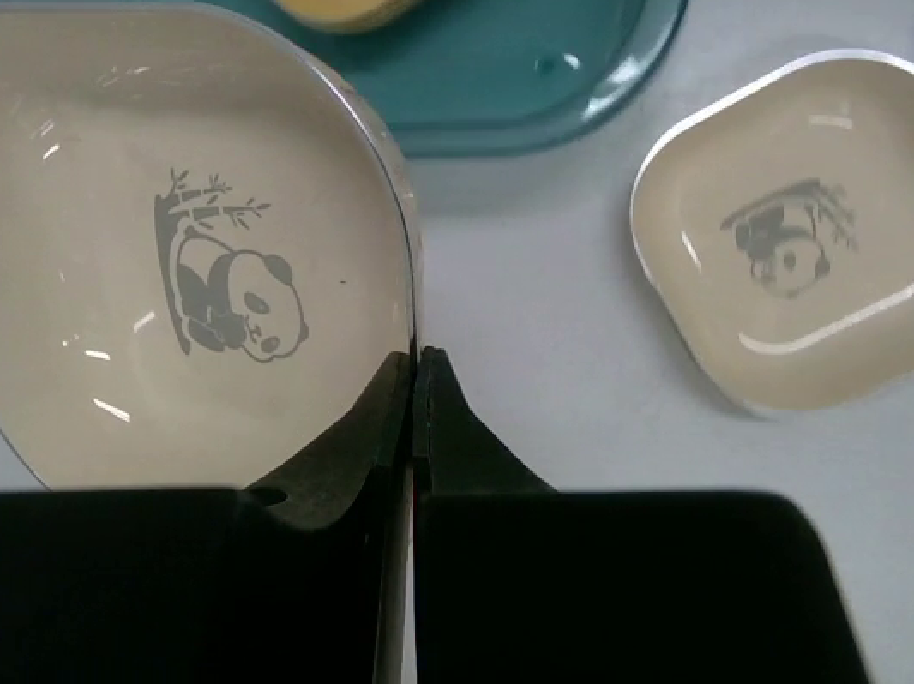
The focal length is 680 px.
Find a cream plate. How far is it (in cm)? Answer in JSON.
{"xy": [811, 225], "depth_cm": 32.4}
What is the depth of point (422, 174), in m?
0.372
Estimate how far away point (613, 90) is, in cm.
26.7
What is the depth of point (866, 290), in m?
0.318
